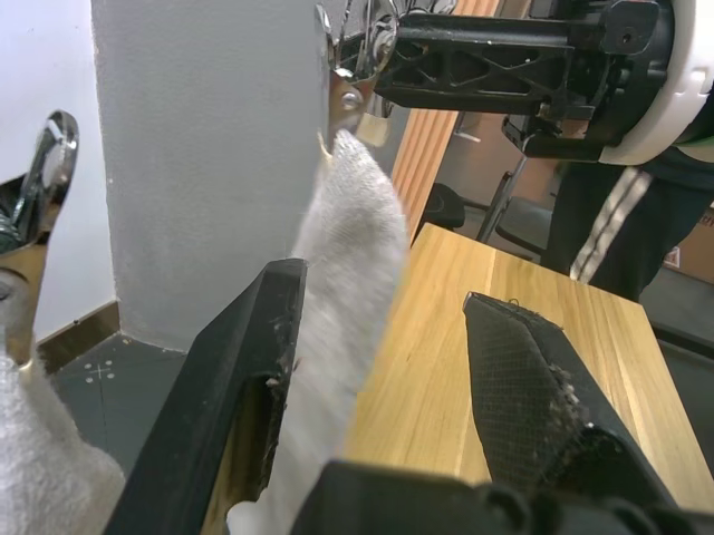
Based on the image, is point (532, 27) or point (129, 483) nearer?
point (129, 483)

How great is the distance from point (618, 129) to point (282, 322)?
13.3 cm

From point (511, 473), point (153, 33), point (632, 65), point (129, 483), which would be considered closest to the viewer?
point (129, 483)

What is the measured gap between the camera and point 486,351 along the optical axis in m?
0.090

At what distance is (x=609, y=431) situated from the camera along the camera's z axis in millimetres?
60

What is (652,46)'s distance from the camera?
128 millimetres

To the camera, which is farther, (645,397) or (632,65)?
(645,397)

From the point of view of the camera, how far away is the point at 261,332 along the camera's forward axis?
0.225 feet

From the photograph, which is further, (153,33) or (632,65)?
(153,33)

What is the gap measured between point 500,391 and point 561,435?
0.060 ft

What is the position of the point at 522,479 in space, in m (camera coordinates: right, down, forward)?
(0.026, 0.034, 0.069)

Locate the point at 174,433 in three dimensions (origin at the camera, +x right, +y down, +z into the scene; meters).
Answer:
(-0.023, 0.021, 0.055)

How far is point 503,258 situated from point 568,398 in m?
0.458

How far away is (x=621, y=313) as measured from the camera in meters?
0.436

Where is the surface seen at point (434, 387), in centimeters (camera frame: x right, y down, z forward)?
(6.0, 9.4, 34.1)

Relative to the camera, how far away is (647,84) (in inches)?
5.21

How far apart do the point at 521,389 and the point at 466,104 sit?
0.329 ft

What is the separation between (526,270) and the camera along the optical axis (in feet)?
1.597

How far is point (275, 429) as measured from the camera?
6.7 cm

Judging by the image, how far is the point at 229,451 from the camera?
2.28 inches

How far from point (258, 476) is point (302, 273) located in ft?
0.119

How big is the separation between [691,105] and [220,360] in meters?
0.152

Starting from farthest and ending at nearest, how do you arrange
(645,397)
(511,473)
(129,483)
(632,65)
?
(645,397), (632,65), (511,473), (129,483)
